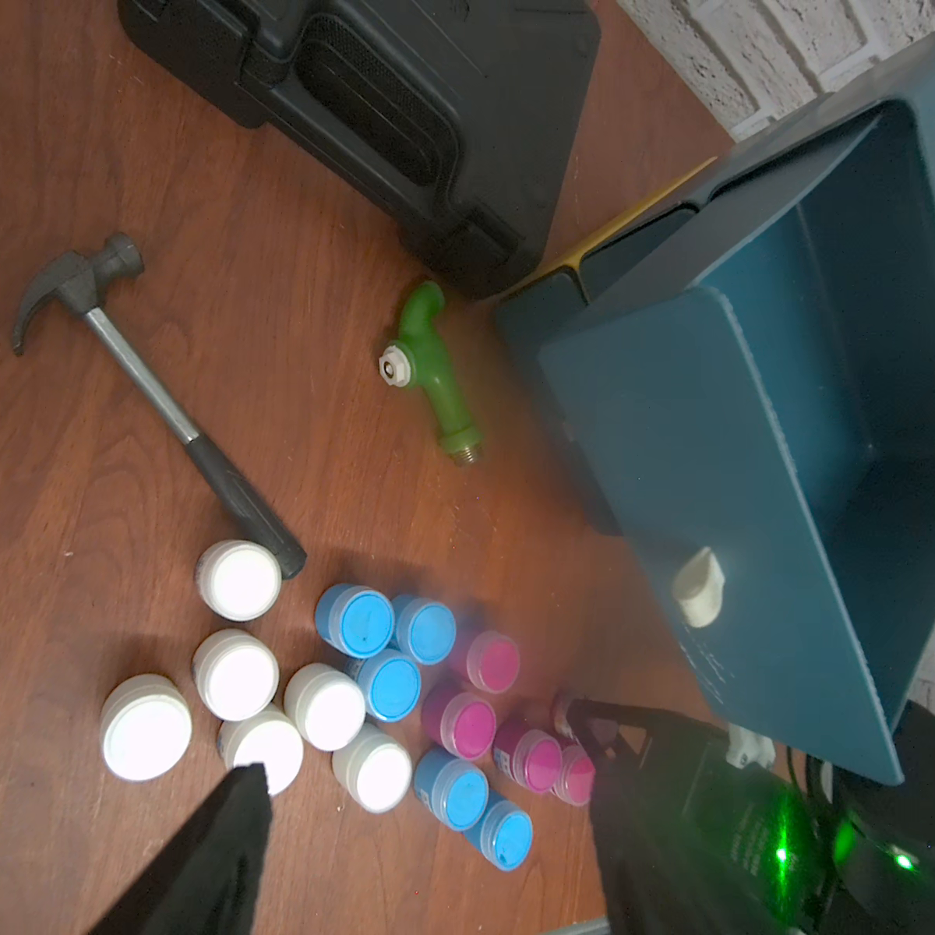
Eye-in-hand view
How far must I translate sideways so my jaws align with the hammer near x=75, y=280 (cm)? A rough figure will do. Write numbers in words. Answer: fifteen centimetres to the left
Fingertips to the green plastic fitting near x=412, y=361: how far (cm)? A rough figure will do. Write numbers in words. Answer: twenty-four centimetres
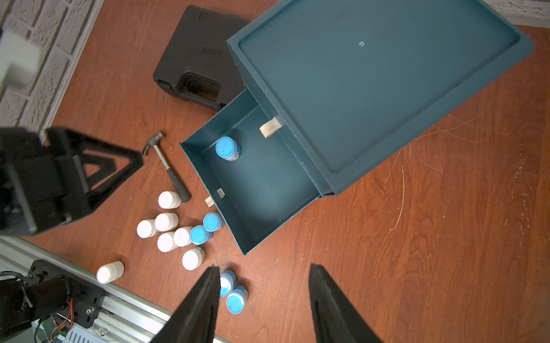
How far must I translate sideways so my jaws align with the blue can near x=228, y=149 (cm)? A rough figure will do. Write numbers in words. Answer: seven centimetres to the left
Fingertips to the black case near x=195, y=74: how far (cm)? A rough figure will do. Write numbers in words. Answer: forty centimetres
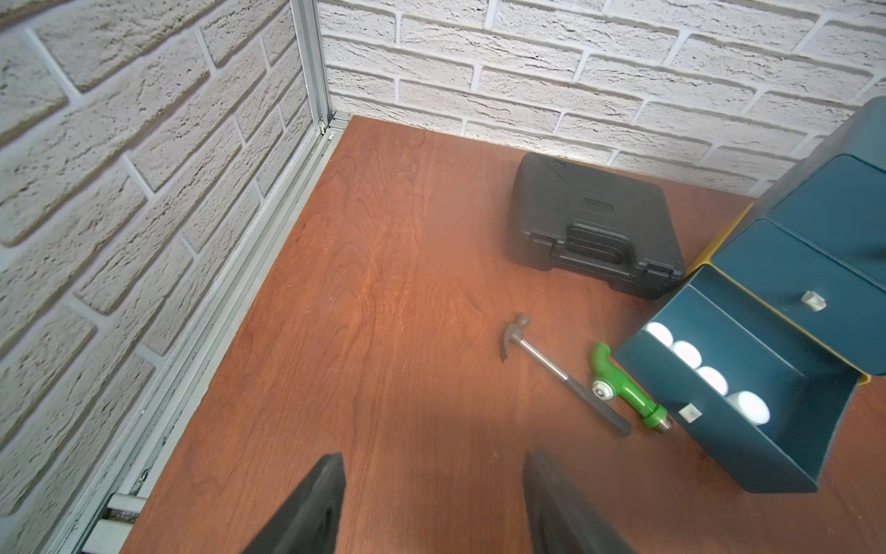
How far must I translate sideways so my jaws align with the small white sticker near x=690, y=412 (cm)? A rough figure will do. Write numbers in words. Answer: twenty-eight centimetres to the right
